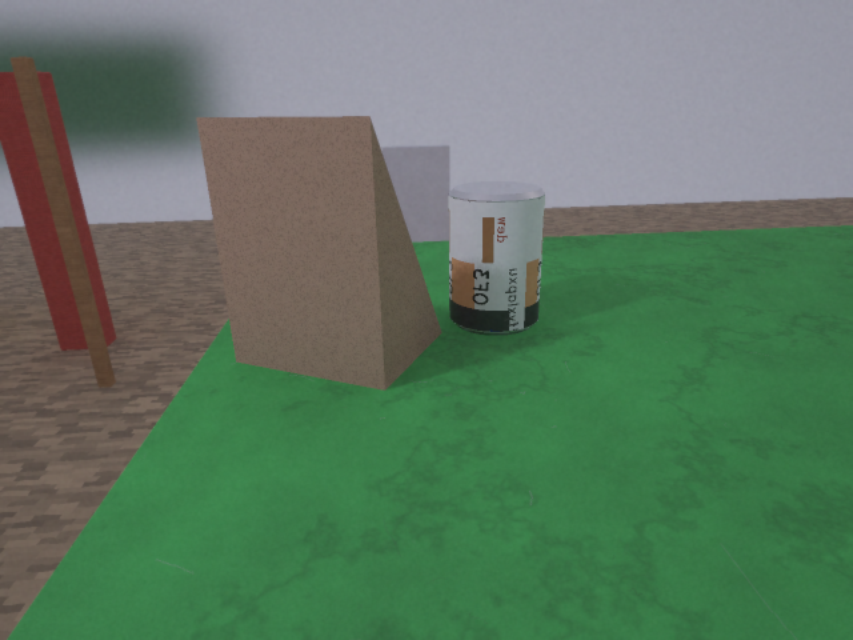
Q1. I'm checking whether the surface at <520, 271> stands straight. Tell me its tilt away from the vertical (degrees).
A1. 0 deg

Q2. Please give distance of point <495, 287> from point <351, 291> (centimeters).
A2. 12.5 centimetres

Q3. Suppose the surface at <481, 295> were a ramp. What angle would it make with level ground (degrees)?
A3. 90 deg

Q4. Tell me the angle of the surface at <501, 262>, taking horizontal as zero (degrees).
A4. 90 deg

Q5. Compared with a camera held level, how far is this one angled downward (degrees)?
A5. 22 deg

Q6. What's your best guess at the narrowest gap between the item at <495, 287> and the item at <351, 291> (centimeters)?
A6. 1.4 centimetres

